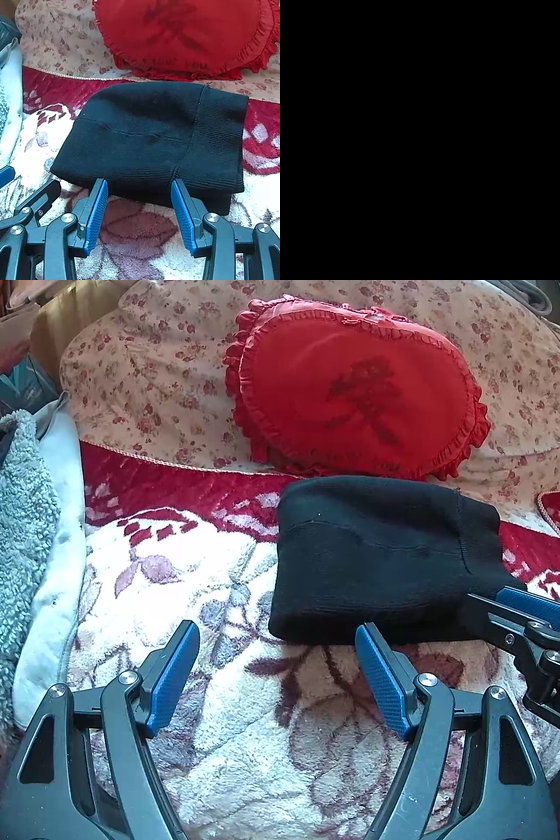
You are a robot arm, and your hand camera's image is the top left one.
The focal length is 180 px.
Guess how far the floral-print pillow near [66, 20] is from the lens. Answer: That's 0.468 m.
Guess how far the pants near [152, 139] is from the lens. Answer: That's 0.185 m.
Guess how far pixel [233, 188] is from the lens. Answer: That's 0.124 m.
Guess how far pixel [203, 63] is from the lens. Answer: That's 0.315 m.
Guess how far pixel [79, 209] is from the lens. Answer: That's 0.088 m.
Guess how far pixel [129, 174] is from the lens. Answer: That's 0.160 m.
